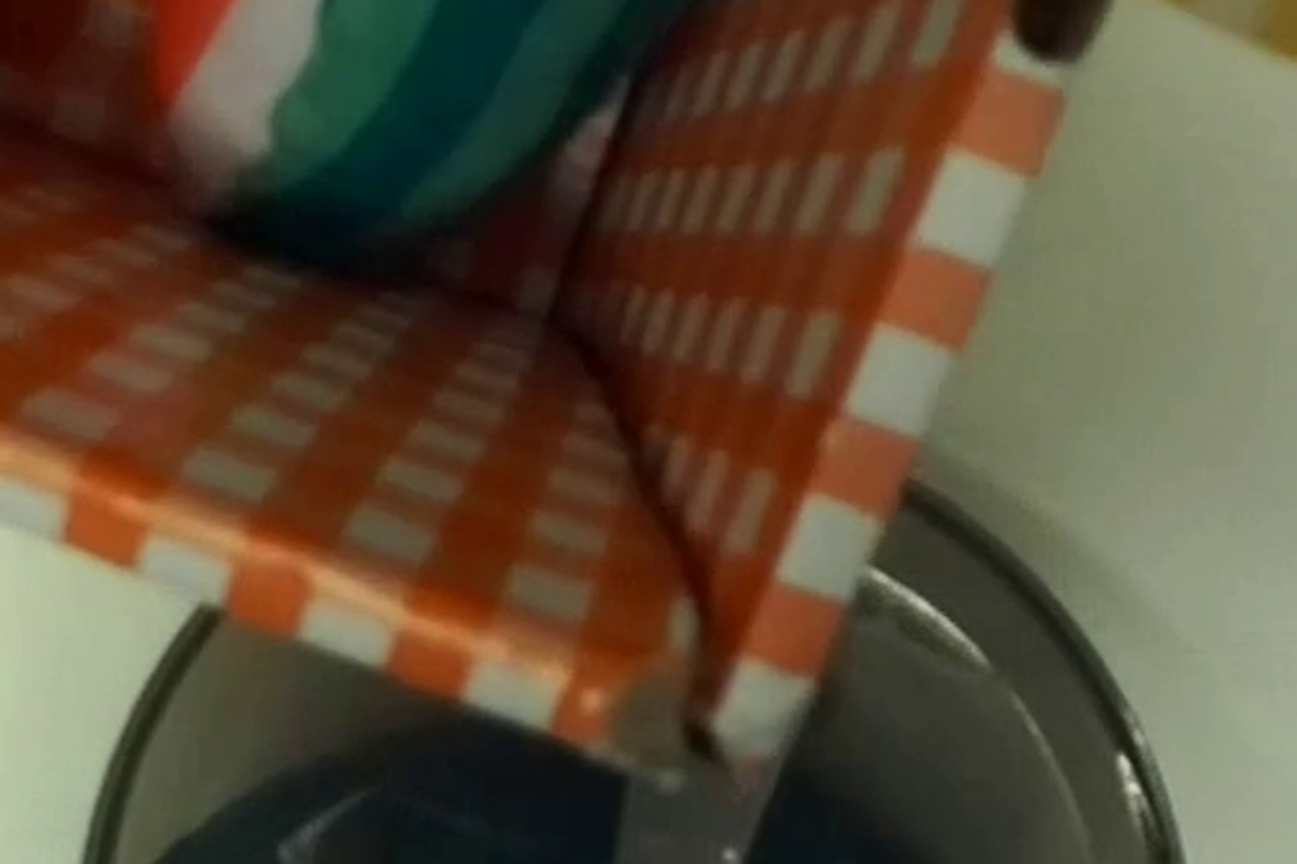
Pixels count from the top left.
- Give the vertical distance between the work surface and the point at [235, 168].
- Its height is 1.5 inches.
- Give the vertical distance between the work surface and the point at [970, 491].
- Its height is 0.0 inches.
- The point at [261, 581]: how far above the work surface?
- It's 3.8 inches up.
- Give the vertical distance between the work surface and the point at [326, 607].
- It's 3.8 inches up.
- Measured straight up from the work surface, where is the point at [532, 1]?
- Its height is 1.8 inches.
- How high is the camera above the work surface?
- It's 8.2 inches up.
